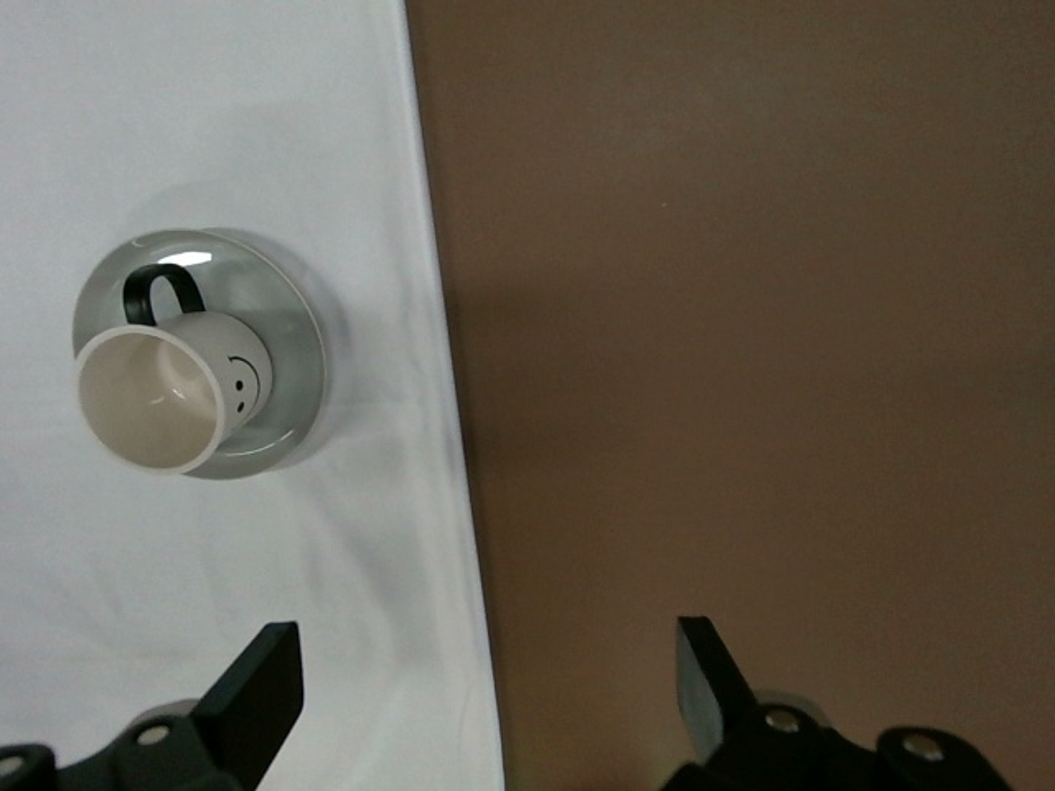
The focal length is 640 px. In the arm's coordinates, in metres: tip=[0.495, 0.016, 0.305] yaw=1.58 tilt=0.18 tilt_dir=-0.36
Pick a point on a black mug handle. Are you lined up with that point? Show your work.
Black mug handle: at (137, 284)
Going straight down, the gripper lands at: (539, 361)
Error right in the picture ≈ -0.242 m
Error up in the picture ≈ 0.065 m
Picture right, in the arm's axes = (cos(yaw), sin(yaw)) = (cos(1.58), sin(1.58)) = (-0.009, 1.000)
Picture up, in the arm's axes = (-sin(yaw), cos(yaw)) = (-1.000, -0.009)
Move = error right × picture right + error up × picture up = -0.242 × (-0.009, 1.000) + 0.065 × (-1.000, -0.009) = (-0.063, -0.243) m
New position = tip + move = (0.495, 0.016) + (-0.063, -0.243) = (0.432, -0.227) m
Distance to move = √((-0.063)² + (-0.243)²) = 0.251 m
Lined up (within 0.02 m)? 0.251 ≥ 0.02, so no
